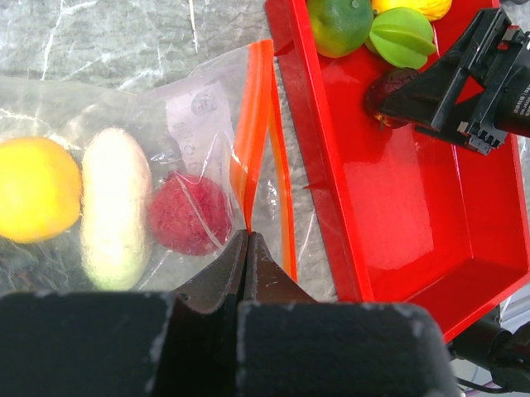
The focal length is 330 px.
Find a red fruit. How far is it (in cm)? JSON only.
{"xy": [188, 204], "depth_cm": 25.4}
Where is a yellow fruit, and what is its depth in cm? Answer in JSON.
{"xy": [39, 173], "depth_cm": 21.4}
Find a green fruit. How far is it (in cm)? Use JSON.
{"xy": [402, 33], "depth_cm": 35.1}
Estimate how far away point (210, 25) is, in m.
0.320
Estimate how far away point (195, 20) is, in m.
0.314
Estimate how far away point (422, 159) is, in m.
0.448
